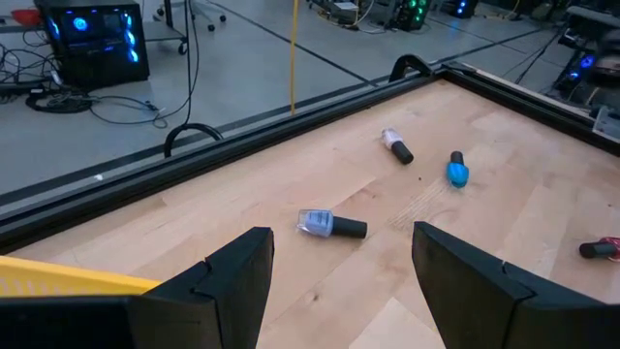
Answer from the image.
Compute the distance between the fingertips and the blue bottle at (457, 171). In centimeters, please. No need to be exact.
Answer:
31 cm
